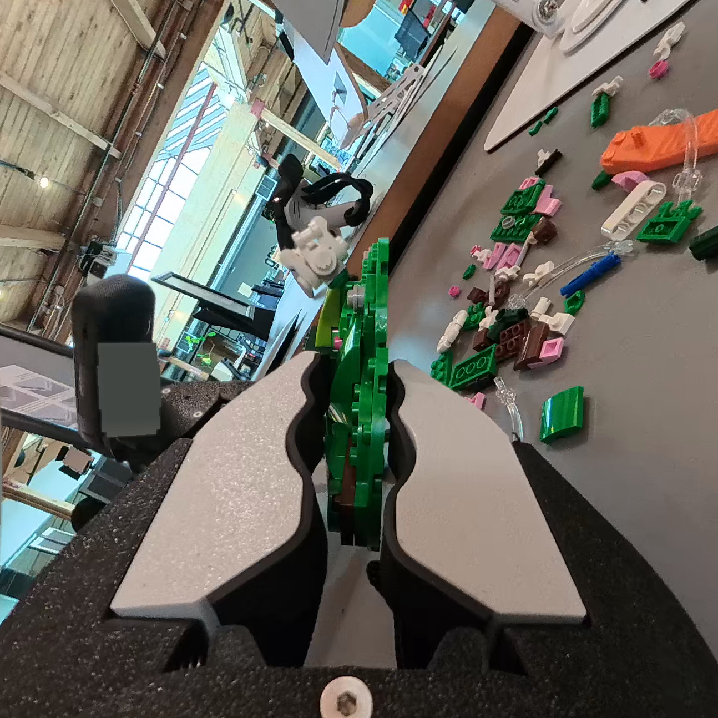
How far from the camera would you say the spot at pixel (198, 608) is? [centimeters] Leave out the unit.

5.9

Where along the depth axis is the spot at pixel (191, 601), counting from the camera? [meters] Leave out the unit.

0.060

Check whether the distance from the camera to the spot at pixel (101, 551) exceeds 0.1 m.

No

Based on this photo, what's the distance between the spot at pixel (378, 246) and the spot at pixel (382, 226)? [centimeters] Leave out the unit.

39.8

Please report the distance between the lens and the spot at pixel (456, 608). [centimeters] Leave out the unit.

6.2

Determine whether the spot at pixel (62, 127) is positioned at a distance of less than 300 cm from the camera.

No

